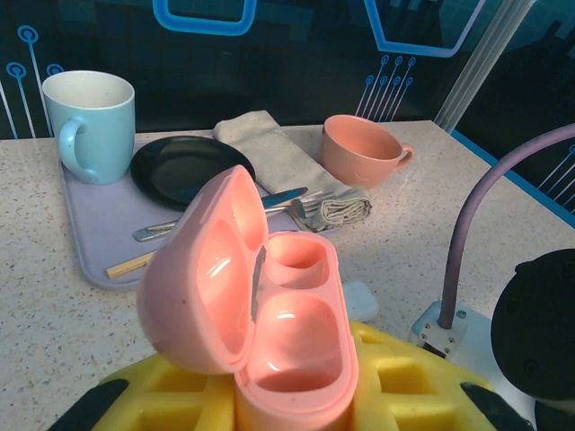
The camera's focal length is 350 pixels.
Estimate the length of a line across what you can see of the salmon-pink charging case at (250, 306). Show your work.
Physical size ~ 4.1 cm
Edge pixels: (170, 237), (352, 394)
Size in pixels = sqrt((352 - 170)**2 + (394 - 237)**2) = 240 px
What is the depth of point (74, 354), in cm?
26.9
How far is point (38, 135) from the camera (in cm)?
44.0
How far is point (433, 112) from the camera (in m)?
0.816
